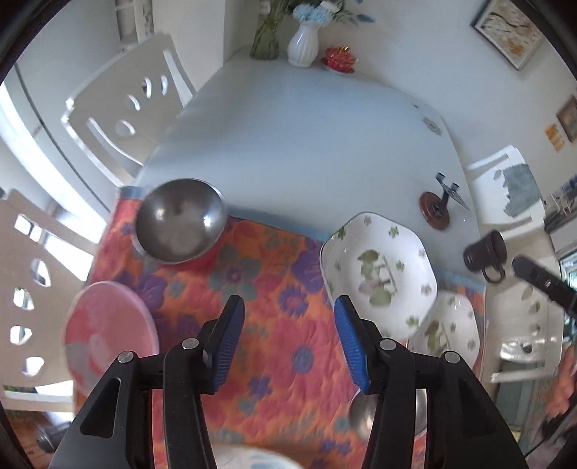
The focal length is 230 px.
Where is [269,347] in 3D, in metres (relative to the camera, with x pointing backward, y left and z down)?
(-0.262, 0.024, 0.143)

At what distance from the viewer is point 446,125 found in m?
0.716

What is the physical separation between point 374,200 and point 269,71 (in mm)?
472

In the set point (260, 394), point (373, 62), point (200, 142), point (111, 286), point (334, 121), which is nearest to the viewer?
point (111, 286)

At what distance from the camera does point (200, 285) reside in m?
0.276

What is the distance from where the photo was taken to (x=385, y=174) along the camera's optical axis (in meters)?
0.430

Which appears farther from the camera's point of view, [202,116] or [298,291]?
[202,116]

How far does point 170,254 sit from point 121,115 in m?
0.307

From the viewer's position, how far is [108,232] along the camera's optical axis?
0.895 ft

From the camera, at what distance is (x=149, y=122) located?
385mm

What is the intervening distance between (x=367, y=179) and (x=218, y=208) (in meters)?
0.286

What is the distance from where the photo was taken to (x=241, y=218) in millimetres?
328

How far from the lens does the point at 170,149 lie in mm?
362

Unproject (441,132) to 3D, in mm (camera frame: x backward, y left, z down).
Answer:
(-598, -533, -362)

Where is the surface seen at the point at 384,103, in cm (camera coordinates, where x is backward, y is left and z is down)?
(-56.8, -29.3, -40.5)

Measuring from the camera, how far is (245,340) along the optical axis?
26.0cm

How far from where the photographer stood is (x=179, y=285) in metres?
0.270

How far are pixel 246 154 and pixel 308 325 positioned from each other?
0.300 meters

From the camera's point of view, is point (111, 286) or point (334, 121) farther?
point (334, 121)

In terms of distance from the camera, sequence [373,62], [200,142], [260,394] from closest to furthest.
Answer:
[260,394] < [200,142] < [373,62]

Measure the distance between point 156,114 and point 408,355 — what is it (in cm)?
57.2

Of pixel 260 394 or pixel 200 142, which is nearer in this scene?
pixel 260 394

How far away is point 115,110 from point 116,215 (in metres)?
0.205
